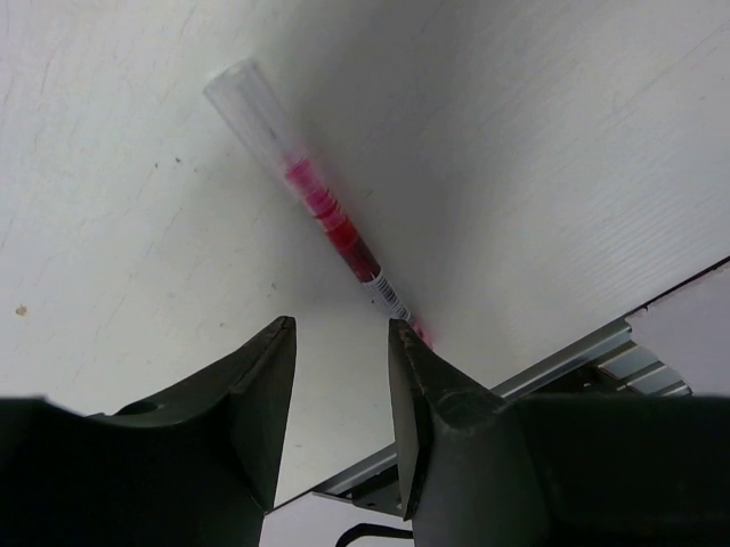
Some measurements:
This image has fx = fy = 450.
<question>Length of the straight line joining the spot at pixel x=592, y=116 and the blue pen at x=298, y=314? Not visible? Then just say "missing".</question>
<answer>missing</answer>
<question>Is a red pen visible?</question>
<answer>Yes</answer>
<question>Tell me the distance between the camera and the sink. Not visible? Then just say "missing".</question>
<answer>missing</answer>
